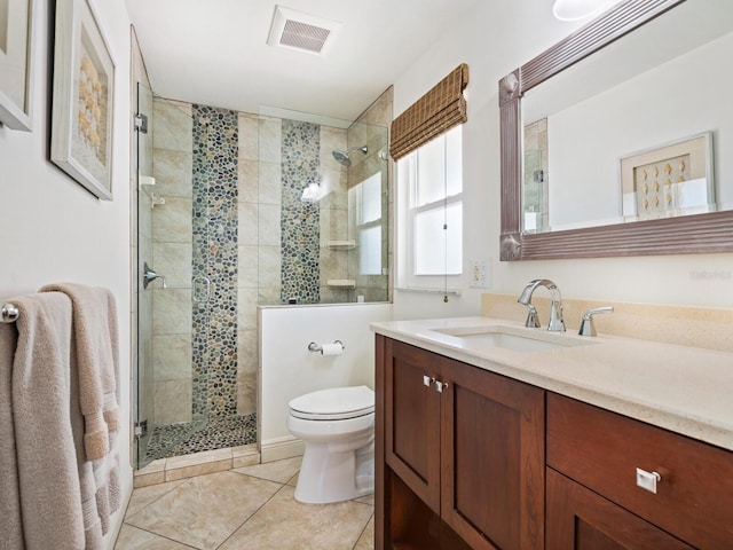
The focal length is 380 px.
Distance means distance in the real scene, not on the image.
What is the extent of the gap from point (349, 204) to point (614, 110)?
177 centimetres

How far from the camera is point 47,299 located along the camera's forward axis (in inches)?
27.0

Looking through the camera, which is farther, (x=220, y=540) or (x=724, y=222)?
(x=220, y=540)

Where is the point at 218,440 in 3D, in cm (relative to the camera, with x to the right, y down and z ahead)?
(-97, 108, 250)

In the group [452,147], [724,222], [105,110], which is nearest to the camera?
[724,222]

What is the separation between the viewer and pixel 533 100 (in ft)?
5.07

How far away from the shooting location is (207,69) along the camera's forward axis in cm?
249

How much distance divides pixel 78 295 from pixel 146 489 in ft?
5.68

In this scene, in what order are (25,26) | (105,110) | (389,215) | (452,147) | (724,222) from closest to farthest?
(25,26) → (724,222) → (105,110) → (452,147) → (389,215)

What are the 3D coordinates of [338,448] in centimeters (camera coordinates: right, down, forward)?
(-14, 86, 190)

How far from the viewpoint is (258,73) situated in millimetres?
2529

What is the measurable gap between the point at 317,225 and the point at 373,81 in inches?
41.9

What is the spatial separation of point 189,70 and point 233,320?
1783 millimetres

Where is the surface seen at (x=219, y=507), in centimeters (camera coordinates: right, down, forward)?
(-71, 112, 185)

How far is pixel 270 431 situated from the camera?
2.32 m

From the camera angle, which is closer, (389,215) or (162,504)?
(162,504)

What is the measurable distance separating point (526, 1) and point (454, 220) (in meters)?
1.02

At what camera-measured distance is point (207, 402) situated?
2889mm

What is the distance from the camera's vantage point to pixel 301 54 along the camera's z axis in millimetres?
2301

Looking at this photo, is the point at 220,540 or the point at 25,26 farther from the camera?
the point at 220,540

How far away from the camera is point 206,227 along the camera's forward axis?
2957 mm

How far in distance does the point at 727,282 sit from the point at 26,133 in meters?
1.67

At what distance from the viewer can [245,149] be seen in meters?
3.11
